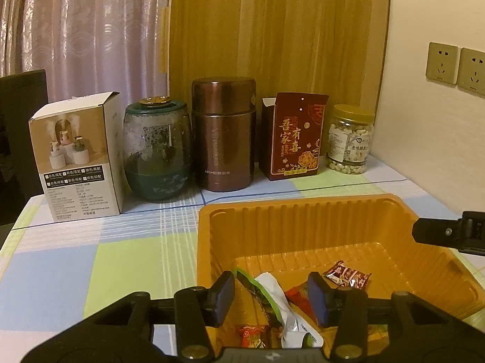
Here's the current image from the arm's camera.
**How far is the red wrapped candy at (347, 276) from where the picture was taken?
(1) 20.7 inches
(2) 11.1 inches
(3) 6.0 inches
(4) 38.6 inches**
2

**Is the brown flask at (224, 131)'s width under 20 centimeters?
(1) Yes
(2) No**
1

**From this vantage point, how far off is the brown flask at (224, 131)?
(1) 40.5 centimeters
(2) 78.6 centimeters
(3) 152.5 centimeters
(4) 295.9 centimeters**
1

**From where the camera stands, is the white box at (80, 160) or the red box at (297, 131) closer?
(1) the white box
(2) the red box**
1

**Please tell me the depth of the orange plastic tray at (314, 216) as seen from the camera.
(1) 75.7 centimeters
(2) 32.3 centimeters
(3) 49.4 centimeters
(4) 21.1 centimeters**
2

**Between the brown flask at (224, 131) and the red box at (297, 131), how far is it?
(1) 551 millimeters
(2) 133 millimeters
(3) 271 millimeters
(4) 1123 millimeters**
2

